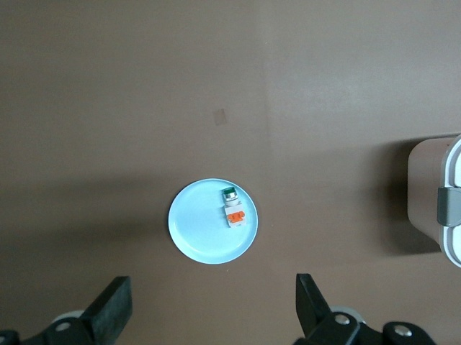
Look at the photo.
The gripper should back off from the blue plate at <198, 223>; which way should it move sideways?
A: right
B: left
A
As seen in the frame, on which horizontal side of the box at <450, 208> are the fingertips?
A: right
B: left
B
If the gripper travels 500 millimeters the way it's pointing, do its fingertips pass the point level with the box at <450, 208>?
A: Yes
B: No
A
